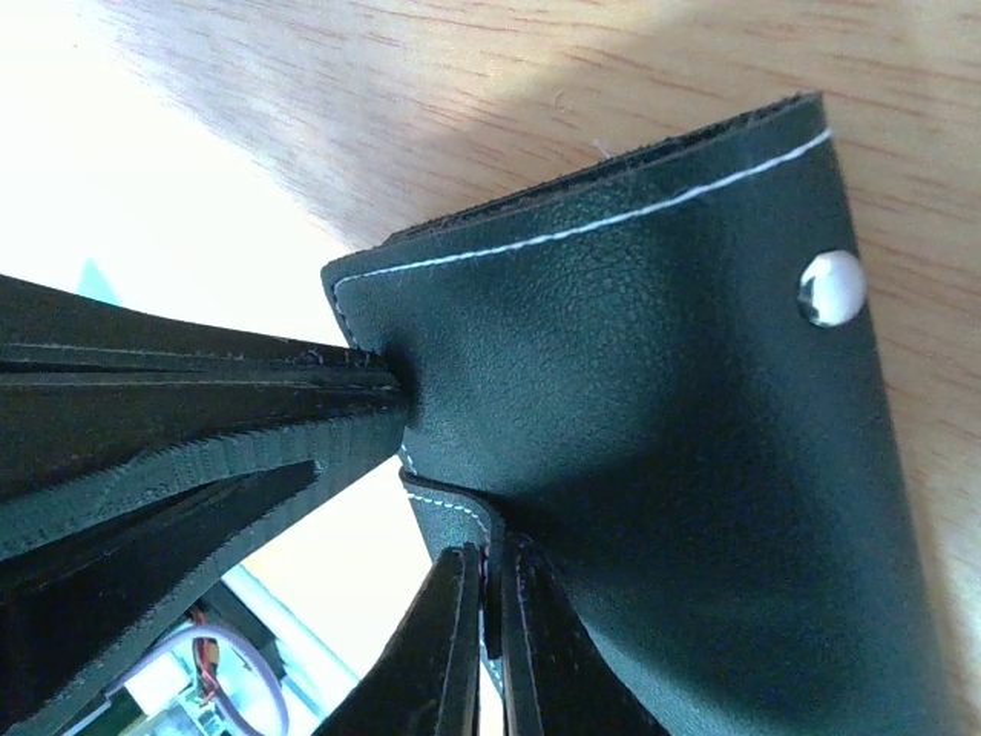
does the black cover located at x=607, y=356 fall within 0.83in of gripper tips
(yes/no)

No

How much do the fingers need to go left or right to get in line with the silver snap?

The lateral shift required before the jaws line up with the silver snap is 1.2in right.

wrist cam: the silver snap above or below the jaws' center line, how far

The gripper's vertical error to the silver snap, expressed in its own frame, is 2.2in up.

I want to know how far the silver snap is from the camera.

Along the camera's viewing axis, the silver snap is 2.0in out.

